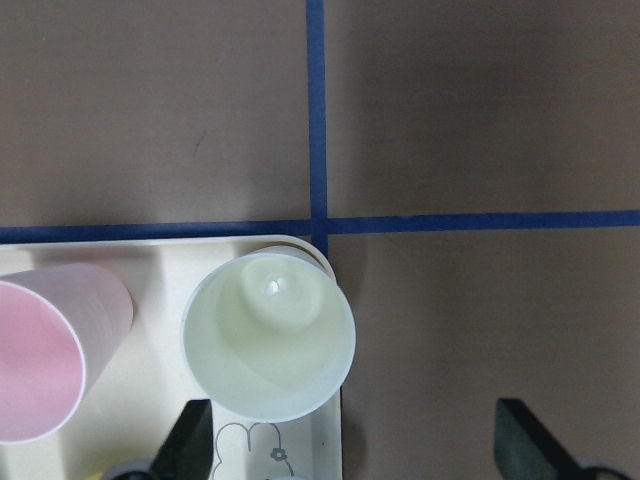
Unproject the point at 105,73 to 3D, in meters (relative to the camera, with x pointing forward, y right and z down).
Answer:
(0.262, -0.123, -0.095)

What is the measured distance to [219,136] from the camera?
0.269m

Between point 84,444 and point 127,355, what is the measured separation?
6.8 centimetres

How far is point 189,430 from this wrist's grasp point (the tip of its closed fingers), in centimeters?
6.1

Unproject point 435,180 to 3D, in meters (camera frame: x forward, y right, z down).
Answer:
(0.275, 0.067, -0.036)

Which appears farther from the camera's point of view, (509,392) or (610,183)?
(509,392)

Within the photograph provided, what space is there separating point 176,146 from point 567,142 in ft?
0.751

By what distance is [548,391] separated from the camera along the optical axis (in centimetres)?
29.8

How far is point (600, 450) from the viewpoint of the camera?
306 millimetres

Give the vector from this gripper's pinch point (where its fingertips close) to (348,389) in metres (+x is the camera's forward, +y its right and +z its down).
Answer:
(0.136, 0.004, 0.037)

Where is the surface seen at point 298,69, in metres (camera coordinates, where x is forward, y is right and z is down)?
(0.264, -0.014, -0.098)

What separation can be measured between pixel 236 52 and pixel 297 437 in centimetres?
23.8

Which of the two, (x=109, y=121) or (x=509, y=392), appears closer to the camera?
(x=109, y=121)

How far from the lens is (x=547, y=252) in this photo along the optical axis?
0.930 ft

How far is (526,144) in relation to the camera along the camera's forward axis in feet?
0.895

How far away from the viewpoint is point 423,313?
0.946ft

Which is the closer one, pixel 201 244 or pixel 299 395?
pixel 299 395

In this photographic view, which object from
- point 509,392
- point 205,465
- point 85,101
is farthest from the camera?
point 509,392

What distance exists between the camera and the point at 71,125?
0.266 m

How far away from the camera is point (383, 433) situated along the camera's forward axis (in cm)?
30.1

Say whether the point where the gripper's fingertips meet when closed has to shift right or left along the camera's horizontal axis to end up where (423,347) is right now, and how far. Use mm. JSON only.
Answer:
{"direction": "right", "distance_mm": 51}

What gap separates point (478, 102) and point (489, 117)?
0.036 ft

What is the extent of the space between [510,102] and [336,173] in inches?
4.28

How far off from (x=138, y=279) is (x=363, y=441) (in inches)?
6.92

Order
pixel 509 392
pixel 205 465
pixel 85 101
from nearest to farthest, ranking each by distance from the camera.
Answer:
pixel 205 465 < pixel 85 101 < pixel 509 392

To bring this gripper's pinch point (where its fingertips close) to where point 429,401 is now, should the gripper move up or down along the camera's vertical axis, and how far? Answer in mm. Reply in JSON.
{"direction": "down", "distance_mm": 45}

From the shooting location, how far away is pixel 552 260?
0.284m
